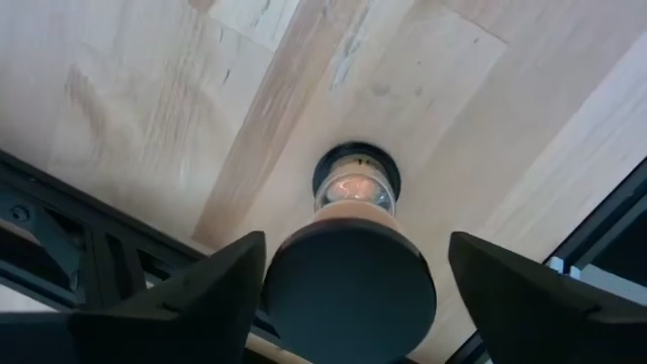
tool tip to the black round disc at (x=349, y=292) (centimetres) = 2.9
